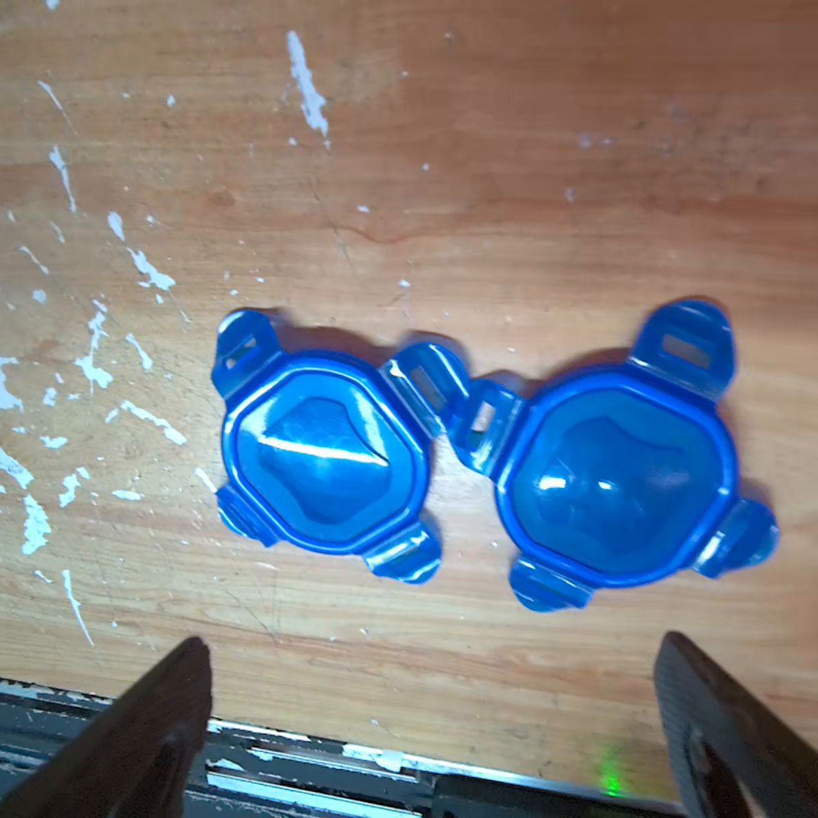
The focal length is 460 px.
In which direction and by how much should the end effector translate sideways to align with the blue lid at pixel (610, 467) in inches? Leave out the unit. Use signs: + is right. -> 2.5
The blue lid at pixel (610, 467) — how far ahead of the fingertips along the approach axis in inches? Leave out the unit. -> 3.1
